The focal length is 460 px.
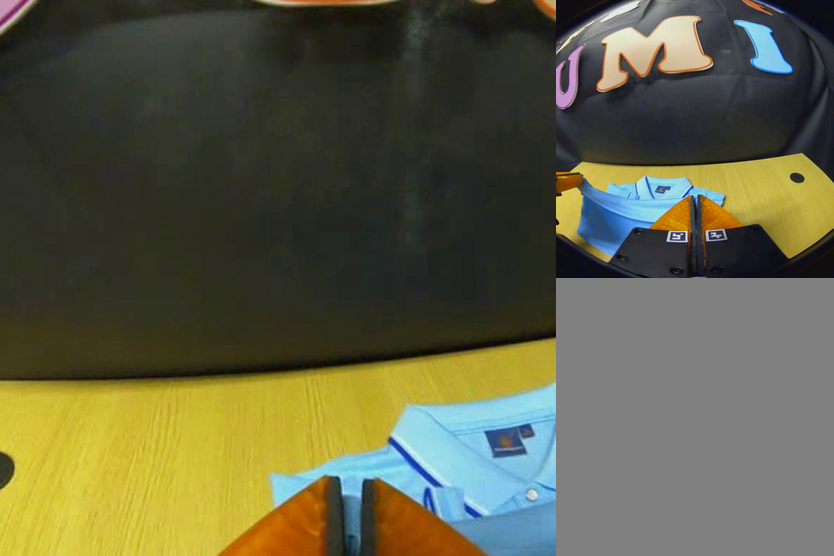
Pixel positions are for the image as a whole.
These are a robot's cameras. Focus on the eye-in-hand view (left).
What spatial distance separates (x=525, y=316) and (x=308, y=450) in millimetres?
230

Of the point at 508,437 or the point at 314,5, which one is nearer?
the point at 314,5

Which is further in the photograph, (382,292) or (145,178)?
(382,292)

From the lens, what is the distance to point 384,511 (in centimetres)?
10.8

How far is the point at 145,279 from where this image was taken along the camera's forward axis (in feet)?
1.054

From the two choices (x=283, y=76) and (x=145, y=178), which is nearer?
(x=283, y=76)

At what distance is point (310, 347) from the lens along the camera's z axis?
0.365 m

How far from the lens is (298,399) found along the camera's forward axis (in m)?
0.346

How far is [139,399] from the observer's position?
1.188ft

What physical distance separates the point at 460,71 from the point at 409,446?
28.9 cm

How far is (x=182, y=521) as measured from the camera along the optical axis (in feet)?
0.797

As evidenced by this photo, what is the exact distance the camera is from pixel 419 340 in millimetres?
366

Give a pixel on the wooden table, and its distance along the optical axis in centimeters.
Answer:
(121, 530), 23.6 centimeters

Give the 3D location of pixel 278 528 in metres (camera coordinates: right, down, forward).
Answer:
(-0.003, 0.074, 0.102)

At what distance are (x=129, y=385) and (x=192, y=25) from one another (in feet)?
1.065

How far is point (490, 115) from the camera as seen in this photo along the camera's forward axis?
10.34 inches

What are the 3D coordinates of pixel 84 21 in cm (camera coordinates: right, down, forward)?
(-12.9, -17.8, 21.9)

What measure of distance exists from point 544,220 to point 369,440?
23.2 cm
